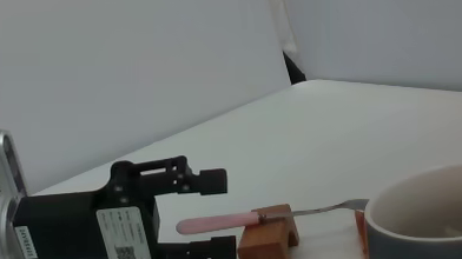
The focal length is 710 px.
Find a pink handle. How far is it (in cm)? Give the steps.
Pixel: (198, 225)
Edges: (176, 228), (259, 218)
Size in pixels = √((259 − 176)² + (228 − 218)²) = 84 px
True size ≈ 6.0 cm
Distance from the camera = focal length × true size / size in pixels = 710 × 6.0 / 84 = 50.7 cm
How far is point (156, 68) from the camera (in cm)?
89.8
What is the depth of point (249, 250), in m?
0.467
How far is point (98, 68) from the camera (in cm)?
87.0
